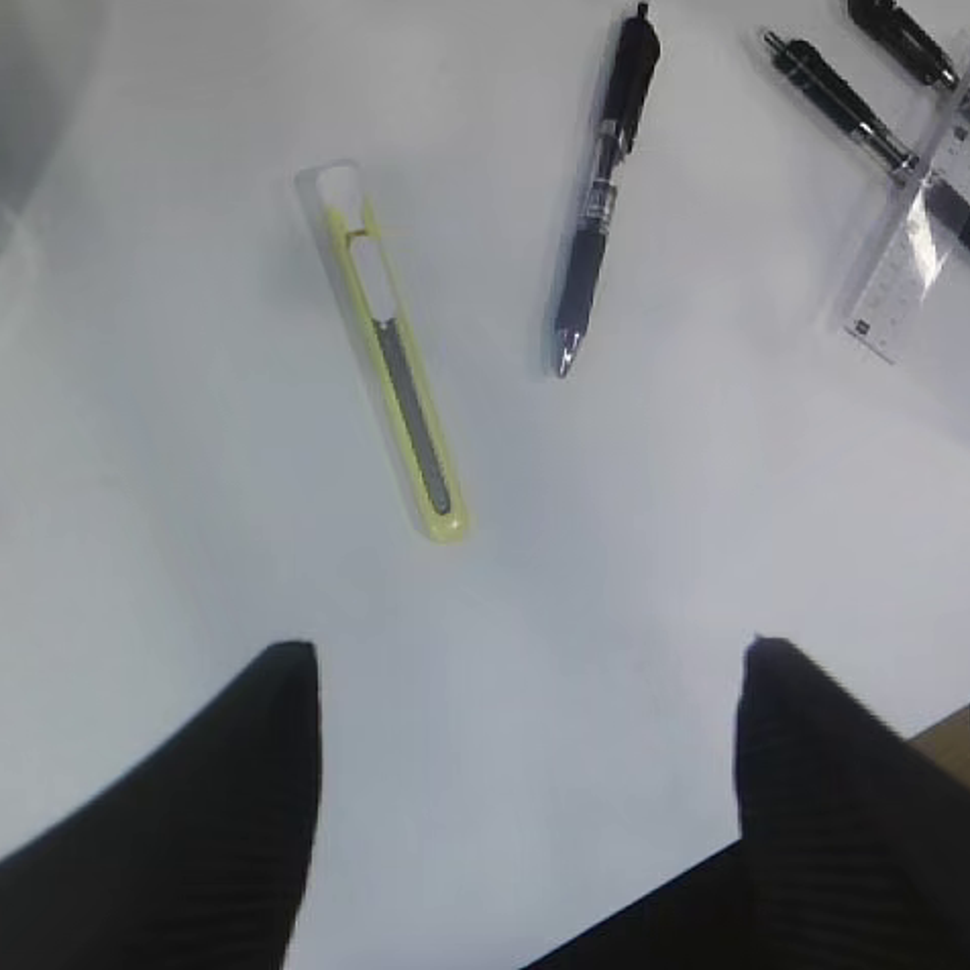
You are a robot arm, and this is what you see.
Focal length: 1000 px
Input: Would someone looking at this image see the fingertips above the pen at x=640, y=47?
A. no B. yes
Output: A. no
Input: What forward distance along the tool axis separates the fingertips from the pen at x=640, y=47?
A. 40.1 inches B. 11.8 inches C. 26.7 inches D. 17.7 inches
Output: B. 11.8 inches
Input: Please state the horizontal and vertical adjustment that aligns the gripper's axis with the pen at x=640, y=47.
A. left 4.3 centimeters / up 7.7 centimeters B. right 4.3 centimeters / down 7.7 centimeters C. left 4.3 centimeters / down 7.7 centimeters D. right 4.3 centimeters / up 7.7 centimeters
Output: D. right 4.3 centimeters / up 7.7 centimeters
